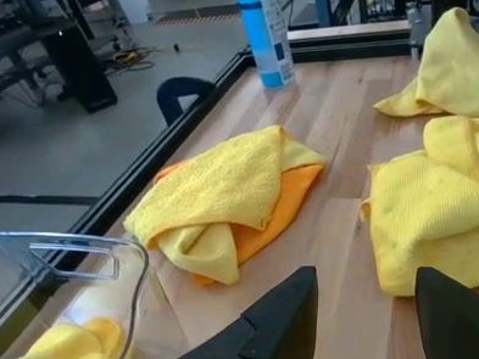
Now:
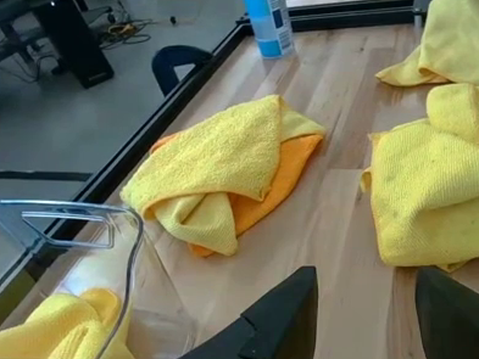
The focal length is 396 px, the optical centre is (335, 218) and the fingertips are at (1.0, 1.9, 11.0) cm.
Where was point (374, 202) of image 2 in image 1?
[374, 232]
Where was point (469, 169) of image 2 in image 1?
[466, 201]
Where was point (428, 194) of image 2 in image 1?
[425, 225]
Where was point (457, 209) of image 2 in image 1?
[454, 240]
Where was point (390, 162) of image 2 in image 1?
[389, 193]
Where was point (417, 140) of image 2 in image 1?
[415, 172]
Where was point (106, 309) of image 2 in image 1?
[109, 340]
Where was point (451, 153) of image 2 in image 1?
[448, 185]
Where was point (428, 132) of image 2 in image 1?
[425, 163]
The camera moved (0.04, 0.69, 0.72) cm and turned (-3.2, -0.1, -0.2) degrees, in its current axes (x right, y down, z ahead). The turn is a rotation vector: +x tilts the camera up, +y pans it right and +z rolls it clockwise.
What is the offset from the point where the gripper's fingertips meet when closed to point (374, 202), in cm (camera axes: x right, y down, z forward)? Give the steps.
Match in image 1: (374, 232)
Lens distortion: small
Corrected for the turn = (374, 232) rotated by (3.2, 0.1, 0.2) degrees = (375, 210)
Parallax in y = 210 − 202 = 8 px, too small to triangulate
Depth ≈ 31.0 cm
Right of the camera = (x − centre x) × depth / focal length = (374 − 335) × 31.0 / 396 = 3.1 cm
Down from the camera = (y − centre y) × depth / focal length = (202 − 218) × 31.0 / 396 = -1.3 cm
Offset = (right, down, depth) − fingertips = (3.1, -1.3, 31.0) − (1.0, 1.9, 11.0) = (2.1, -3.2, 20.0) cm
Would the fingertips close on that exact spot? no
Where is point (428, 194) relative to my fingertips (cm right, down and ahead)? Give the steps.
Match in image 1: (425, 225)
Lens distortion: small
Corrected for the turn = (425, 225) rotated by (3.2, 0.1, 0.2) degrees = (426, 203)
Parallax in y = 203 − 194 = 9 px, too small to triangulate
Depth ≈ 27.2 cm
Right of the camera = (x − centre x) × depth / focal length = (428 − 335) × 27.2 / 396 = 6.4 cm
Down from the camera = (y − centre y) × depth / focal length = (194 − 218) × 27.2 / 396 = -1.6 cm
Offset = (right, down, depth) − fingertips = (6.4, -1.6, 27.2) − (1.0, 1.9, 11.0) = (5.4, -3.5, 16.2) cm
Would the fingertips close on that exact spot? no
